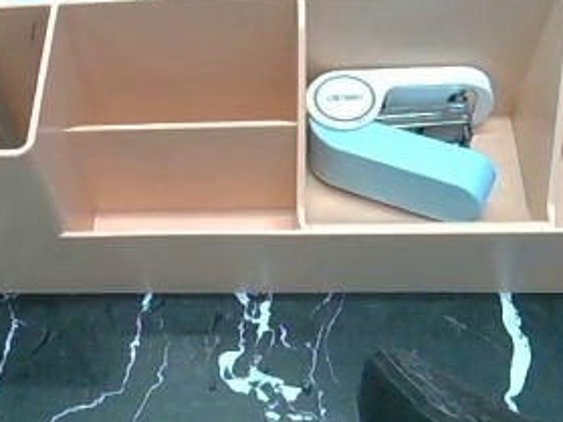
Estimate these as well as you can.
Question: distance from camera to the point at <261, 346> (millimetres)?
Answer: approximately 287 mm

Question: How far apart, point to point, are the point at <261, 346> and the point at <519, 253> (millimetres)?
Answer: approximately 93 mm

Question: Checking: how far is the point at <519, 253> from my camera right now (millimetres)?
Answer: approximately 277 mm

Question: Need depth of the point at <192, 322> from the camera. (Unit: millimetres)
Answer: approximately 292 mm

